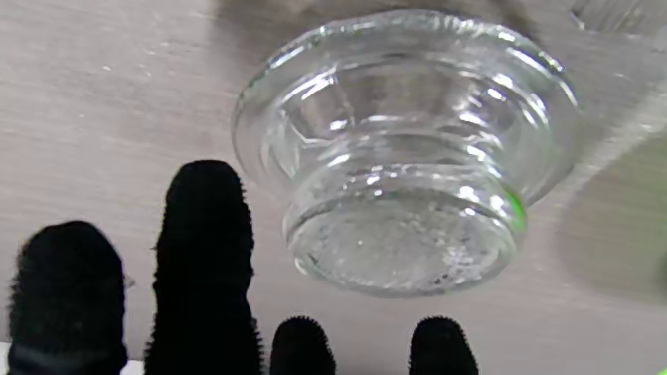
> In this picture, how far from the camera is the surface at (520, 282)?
About 25.9 centimetres.
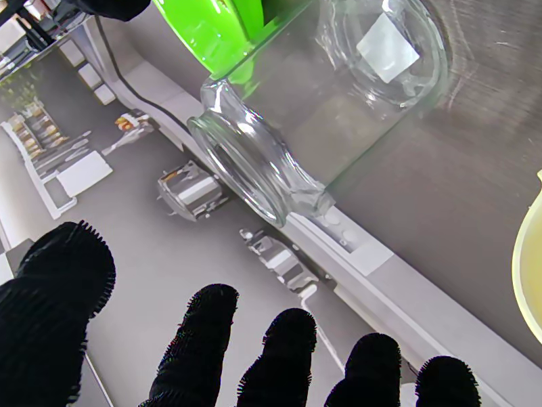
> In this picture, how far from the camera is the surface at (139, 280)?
About 59.4 centimetres.
